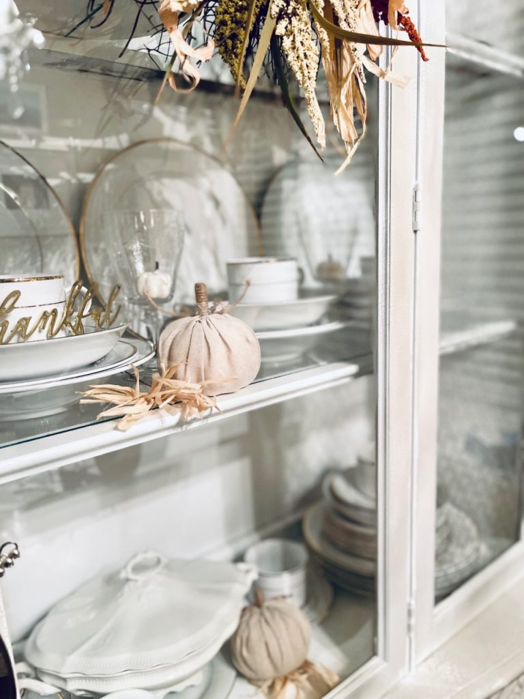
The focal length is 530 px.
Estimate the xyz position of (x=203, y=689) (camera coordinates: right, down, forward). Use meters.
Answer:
(-0.08, 0.49, 0.77)

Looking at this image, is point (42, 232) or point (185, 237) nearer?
point (42, 232)

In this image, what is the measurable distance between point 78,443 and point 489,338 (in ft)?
2.63

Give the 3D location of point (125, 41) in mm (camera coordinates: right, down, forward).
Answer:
(-166, -374, 650)

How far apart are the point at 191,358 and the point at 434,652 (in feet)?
2.19

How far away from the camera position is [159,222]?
2.45 ft

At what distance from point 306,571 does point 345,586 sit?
0.08 m

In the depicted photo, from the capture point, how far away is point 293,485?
1197 mm

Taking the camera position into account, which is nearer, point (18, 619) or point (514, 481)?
point (18, 619)

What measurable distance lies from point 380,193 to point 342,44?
18cm

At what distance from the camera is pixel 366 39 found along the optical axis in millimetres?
504

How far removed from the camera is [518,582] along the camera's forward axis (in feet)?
3.46

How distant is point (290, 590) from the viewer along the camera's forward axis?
3.14 feet

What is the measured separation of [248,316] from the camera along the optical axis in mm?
776

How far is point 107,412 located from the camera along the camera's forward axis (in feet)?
1.83

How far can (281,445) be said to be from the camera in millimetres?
1160

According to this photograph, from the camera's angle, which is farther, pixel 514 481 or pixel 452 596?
pixel 514 481

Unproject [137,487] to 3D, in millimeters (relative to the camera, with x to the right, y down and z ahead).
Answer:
(-221, 244, 947)

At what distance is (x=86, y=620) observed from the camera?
0.75 m

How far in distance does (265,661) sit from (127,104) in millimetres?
864

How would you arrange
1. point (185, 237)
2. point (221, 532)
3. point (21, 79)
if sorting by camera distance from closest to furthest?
1. point (21, 79)
2. point (185, 237)
3. point (221, 532)

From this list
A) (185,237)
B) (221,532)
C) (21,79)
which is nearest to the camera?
(21,79)

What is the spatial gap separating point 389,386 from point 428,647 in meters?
0.46
